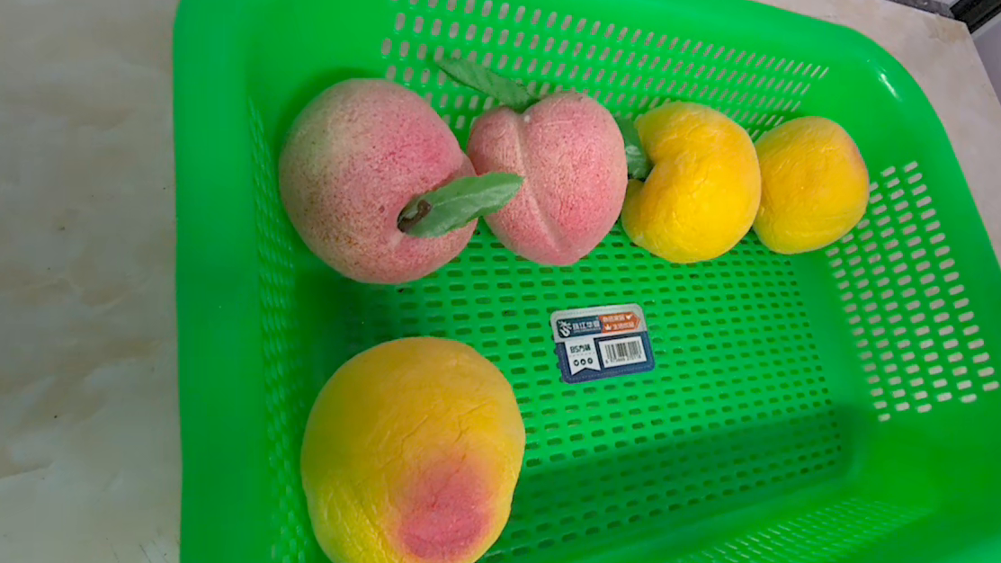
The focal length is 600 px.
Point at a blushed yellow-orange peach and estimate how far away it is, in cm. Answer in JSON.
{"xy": [415, 433], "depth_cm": 17.5}
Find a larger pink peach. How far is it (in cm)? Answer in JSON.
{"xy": [374, 148], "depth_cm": 20.3}
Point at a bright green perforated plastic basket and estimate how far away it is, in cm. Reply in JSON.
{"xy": [829, 455], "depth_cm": 35.5}
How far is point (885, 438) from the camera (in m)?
0.36
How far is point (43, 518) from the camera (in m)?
0.19
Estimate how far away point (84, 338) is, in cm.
21.4
